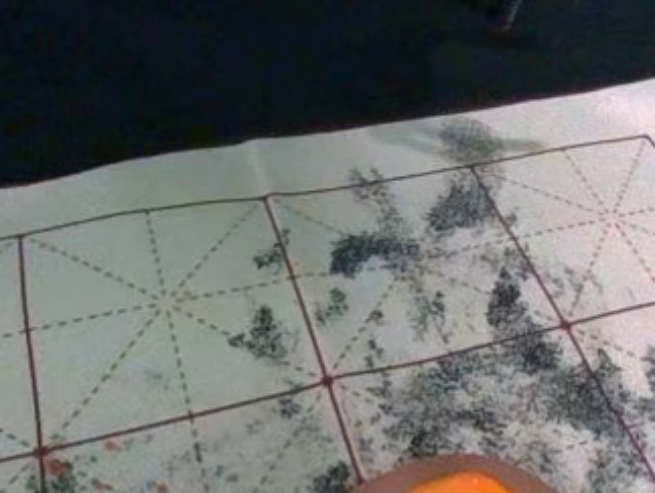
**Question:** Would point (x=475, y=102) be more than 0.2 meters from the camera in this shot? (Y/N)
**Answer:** Y

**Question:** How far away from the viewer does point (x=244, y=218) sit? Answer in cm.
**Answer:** Approx. 34.6 centimeters

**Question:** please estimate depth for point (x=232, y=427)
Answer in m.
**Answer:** Approx. 0.278 meters

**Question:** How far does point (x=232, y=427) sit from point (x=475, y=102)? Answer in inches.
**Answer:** Approx. 8.5 inches

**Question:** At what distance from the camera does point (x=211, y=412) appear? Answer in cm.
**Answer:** Approx. 28.2 centimeters

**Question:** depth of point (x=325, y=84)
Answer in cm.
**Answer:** Approx. 41.2 centimeters

